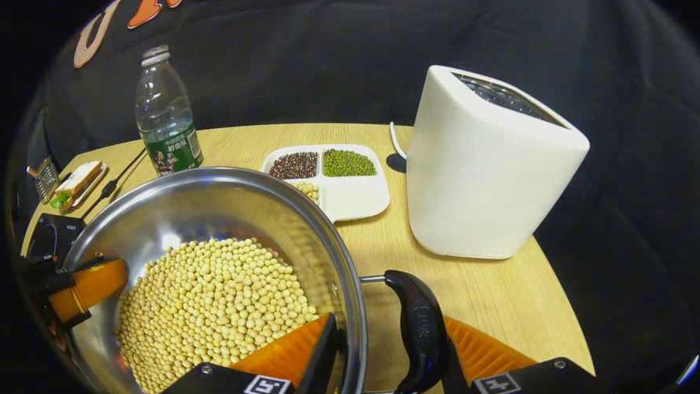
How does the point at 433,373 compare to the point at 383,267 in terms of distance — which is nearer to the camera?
the point at 433,373

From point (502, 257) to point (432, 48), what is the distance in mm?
484

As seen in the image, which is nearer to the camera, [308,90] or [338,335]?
[338,335]

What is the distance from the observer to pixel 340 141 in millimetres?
440

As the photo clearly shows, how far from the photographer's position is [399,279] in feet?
0.453

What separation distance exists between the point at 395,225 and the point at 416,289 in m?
0.143

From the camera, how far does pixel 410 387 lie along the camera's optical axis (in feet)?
0.269

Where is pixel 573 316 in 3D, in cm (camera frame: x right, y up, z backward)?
(22.3, -13.7, -15.3)

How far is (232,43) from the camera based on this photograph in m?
0.405

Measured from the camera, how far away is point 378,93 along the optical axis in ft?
1.687

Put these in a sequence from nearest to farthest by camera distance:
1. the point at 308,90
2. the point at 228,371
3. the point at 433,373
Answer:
the point at 228,371, the point at 433,373, the point at 308,90

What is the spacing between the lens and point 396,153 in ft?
1.328

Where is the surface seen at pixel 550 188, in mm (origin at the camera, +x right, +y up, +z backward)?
(158, 10, -155)

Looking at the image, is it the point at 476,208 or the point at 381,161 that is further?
the point at 381,161

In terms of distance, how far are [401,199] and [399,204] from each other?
1.1 cm

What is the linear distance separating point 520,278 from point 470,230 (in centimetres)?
9.3

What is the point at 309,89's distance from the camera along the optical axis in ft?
1.648

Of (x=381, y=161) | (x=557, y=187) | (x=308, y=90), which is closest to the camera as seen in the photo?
(x=557, y=187)

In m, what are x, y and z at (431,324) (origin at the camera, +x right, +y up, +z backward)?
(0.039, -0.072, -0.106)

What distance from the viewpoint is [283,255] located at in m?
0.204

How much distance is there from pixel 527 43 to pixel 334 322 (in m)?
0.676

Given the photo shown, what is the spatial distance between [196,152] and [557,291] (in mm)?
434

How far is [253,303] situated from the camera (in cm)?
17.2
